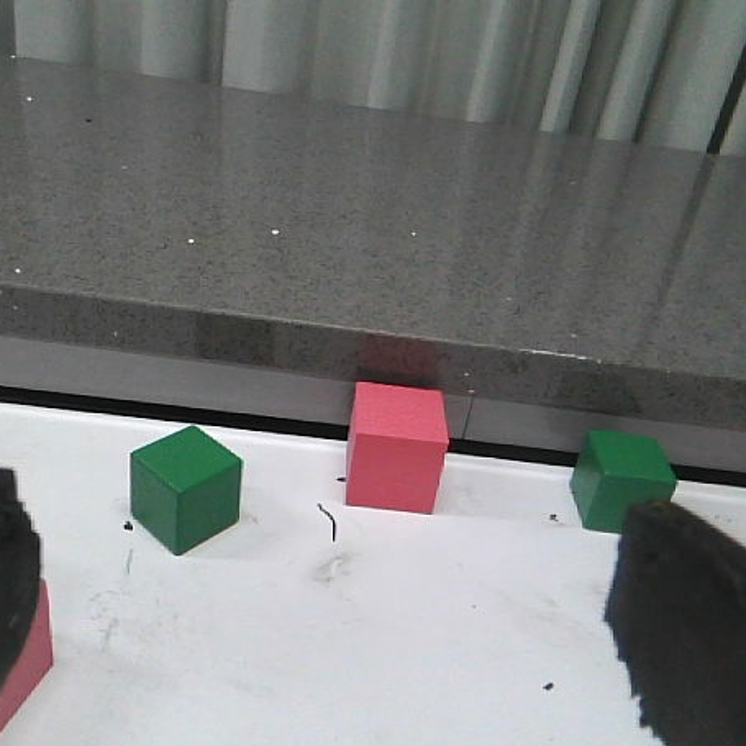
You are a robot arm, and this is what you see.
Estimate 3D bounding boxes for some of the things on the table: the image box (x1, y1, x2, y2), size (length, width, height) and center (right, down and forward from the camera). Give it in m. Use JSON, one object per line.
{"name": "green block", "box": [131, 426, 243, 554], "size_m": [0.048, 0.048, 0.050], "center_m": [-0.113, 0.074, 0.481]}

